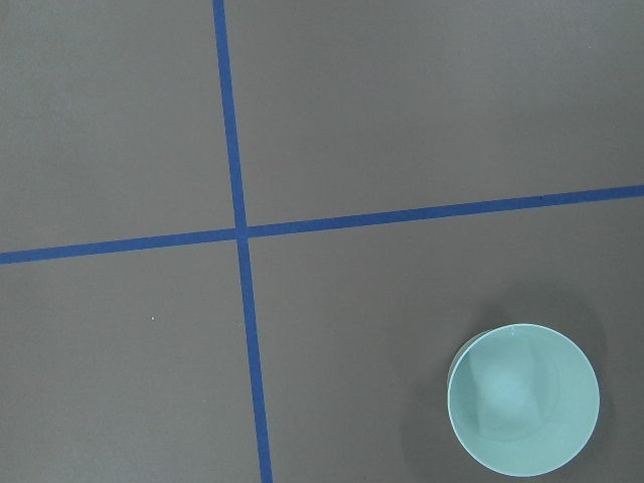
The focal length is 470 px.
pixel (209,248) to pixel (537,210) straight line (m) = 0.295
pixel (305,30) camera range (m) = 0.422
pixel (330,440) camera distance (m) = 0.414
